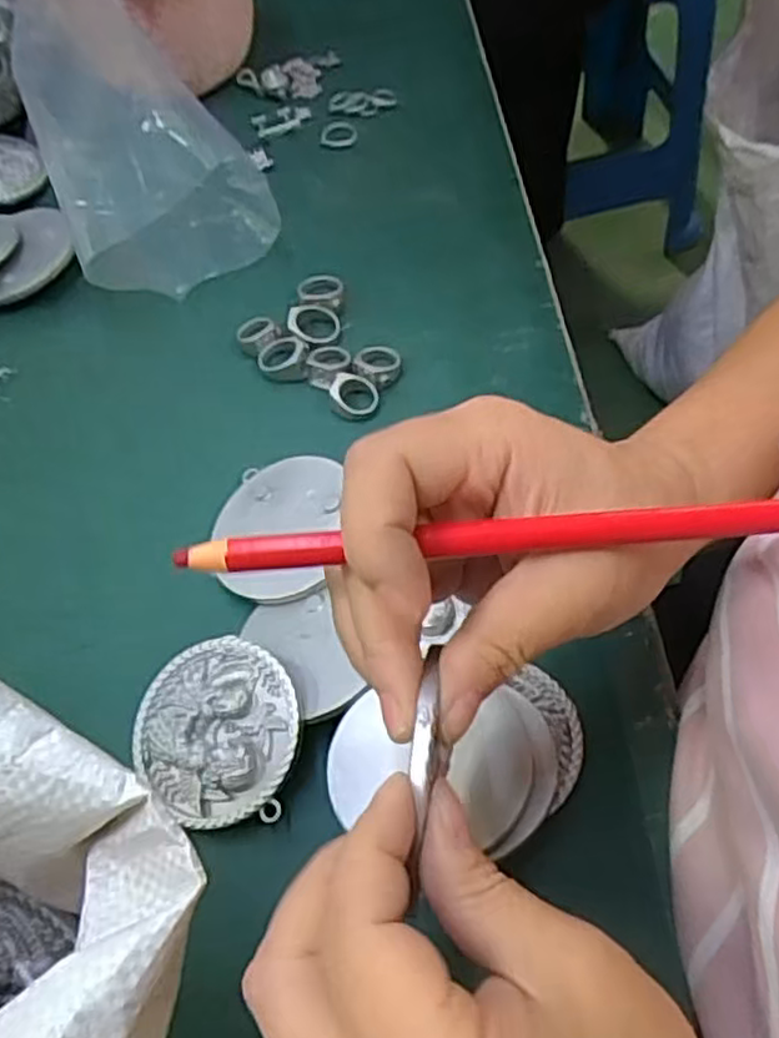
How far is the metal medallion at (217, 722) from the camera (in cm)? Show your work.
Edge pixels: (215, 637), (215, 832)
Physical size ≈ 7.8 cm
Apparent size = 832 − 637 = 195 px
Focal length ≈ 810 px
Depth = focal length × physical size ÷ apparent size = 810 × 7.8 ÷ 195 = 32.4 cm
